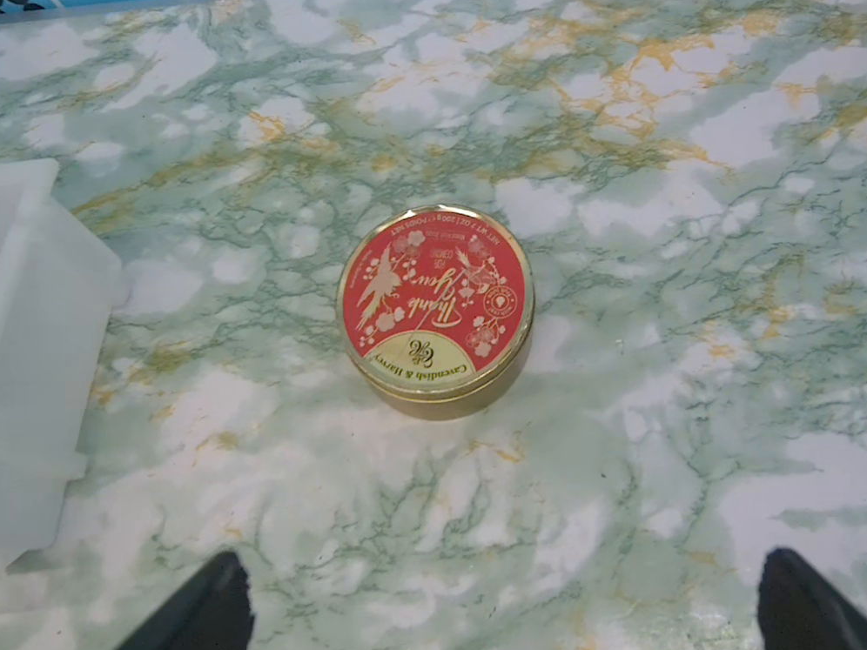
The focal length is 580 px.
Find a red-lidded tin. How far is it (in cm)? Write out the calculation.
Pixel: (434, 282)
Edges: (342, 327), (533, 297)
Size in pixels = sqrt((533 - 342)**2 + (327 - 297)**2) = 193 px
Actual size ~ 9.3 cm
Distance = focal length * actual size / size in pixels = 580 * 9.3 / 193 = 27.9 cm
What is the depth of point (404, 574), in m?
0.261
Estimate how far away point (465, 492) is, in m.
0.278
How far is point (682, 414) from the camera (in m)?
0.292
